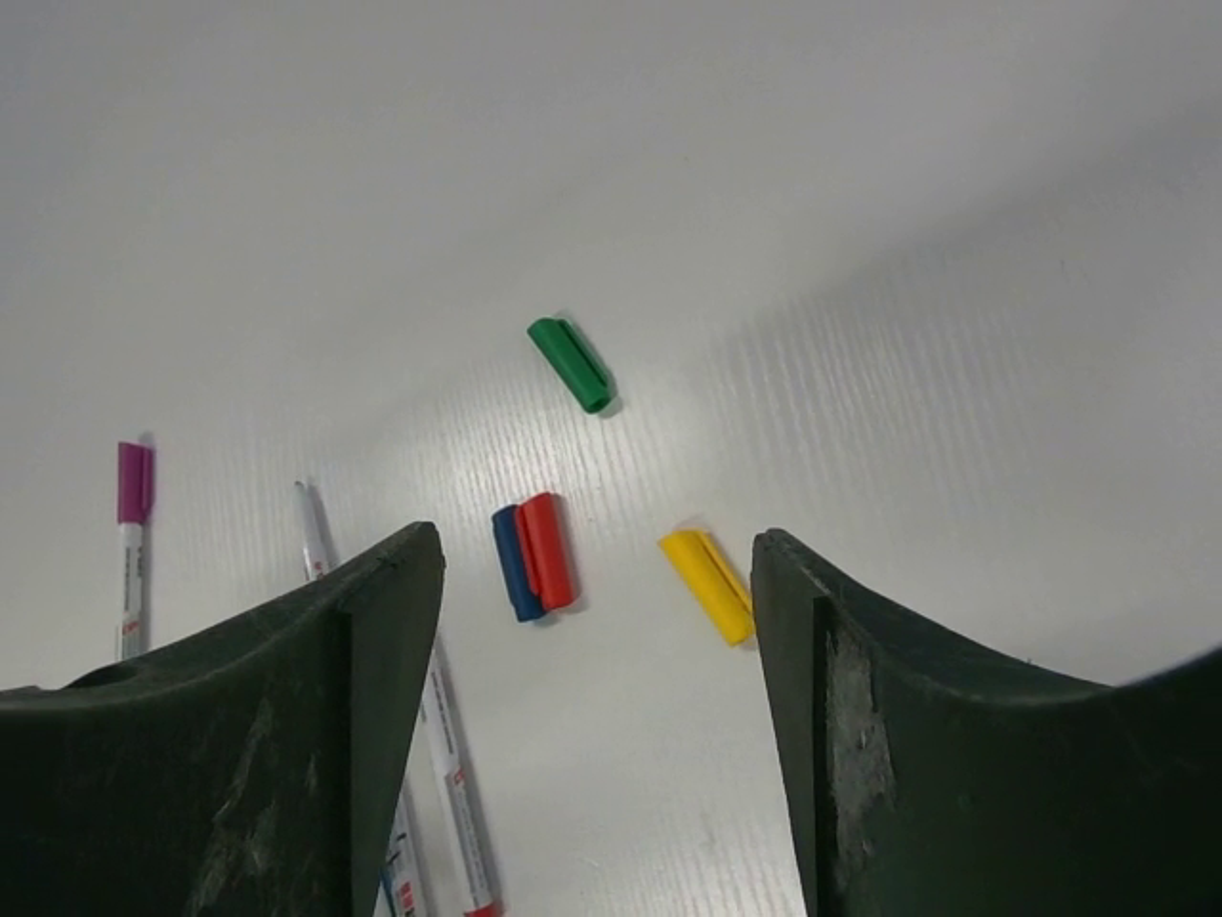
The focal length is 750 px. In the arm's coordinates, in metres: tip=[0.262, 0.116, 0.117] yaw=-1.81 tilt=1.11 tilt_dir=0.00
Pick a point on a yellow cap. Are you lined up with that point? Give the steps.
Yellow cap: at (690, 549)
Going straight down, the gripper lands at: (757, 556)
Gap right in the picture: about -0.020 m
Gap up in the picture: about 0.001 m
Picture right, in the arm's axes = (cos(yaw), sin(yaw)) = (cos(-1.81), sin(-1.81)) = (-0.237, -0.972)
Picture up, in the arm's axes = (-sin(yaw), cos(yaw)) = (0.972, -0.237)
Move = gap right * picture right + gap up * picture up = -0.020 * (-0.237, -0.972) + 0.001 * (0.972, -0.237) = (0.006, 0.019) m
Goal = tip + move = (0.262, 0.116) + (0.006, 0.019) = (0.268, 0.135) m
Length of the move = sqrt(0.006^2 + 0.019^2) = 0.01992 m
Lined up (within 0.02 m)? 0.01992 < 0.02, so yes
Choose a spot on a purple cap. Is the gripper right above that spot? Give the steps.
Purple cap: at (134, 457)
Going straight down, the gripper lands at: (757, 556)
Gap right in the picture: about -0.308 m
Gap up in the picture: about 0.051 m
Picture right, in the arm's axes = (cos(yaw), sin(yaw)) = (cos(-1.81), sin(-1.81)) = (-0.237, -0.972)
Picture up, in the arm's axes = (-sin(yaw), cos(yaw)) = (0.972, -0.237)
Move = gap right * picture right + gap up * picture up = -0.308 * (-0.237, -0.972) + 0.051 * (0.972, -0.237) = (0.123, 0.287) m
Goal = tip + move = (0.262, 0.116) + (0.123, 0.287) = (0.385, 0.403) m
Length of the move = sqrt(0.123^2 + 0.287^2) = 0.312 m
Lined up (within 0.02 m)? 0.312 >= 0.02, so no
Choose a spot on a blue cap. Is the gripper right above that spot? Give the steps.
Blue cap: at (527, 610)
Going straight down, the gripper lands at: (757, 556)
Gap right in the picture: about -0.080 m
Gap up in the picture: about -0.018 m
Picture right, in the arm's axes = (cos(yaw), sin(yaw)) = (cos(-1.81), sin(-1.81)) = (-0.237, -0.972)
Picture up, in the arm's axes = (-sin(yaw), cos(yaw)) = (0.972, -0.237)
Move = gap right * picture right + gap up * picture up = -0.080 * (-0.237, -0.972) + (-0.018) * (0.972, -0.237) = (0.001, 0.082) m
Goal = tip + move = (0.262, 0.116) + (0.001, 0.082) = (0.263, 0.198) m
Length of the move = sqrt(0.001^2 + 0.082^2) = 0.082 m
Lined up (within 0.02 m)? 0.082 >= 0.02, so no
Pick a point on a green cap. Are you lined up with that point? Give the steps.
Green cap: at (554, 335)
Going straight down, the gripper lands at: (757, 556)
Gap right in the picture: about -0.070 m
Gap up in the picture: about 0.081 m
Picture right, in the arm's axes = (cos(yaw), sin(yaw)) = (cos(-1.81), sin(-1.81)) = (-0.237, -0.972)
Picture up, in the arm's axes = (-sin(yaw), cos(yaw)) = (0.972, -0.237)
Move = gap right * picture right + gap up * picture up = -0.070 * (-0.237, -0.972) + 0.081 * (0.972, -0.237) = (0.095, 0.049) m
Goal = tip + move = (0.262, 0.116) + (0.095, 0.049) = (0.357, 0.165) m
Length of the move = sqrt(0.095^2 + 0.049^2) = 0.107 m
Lined up (within 0.02 m)? 0.107 >= 0.02, so no
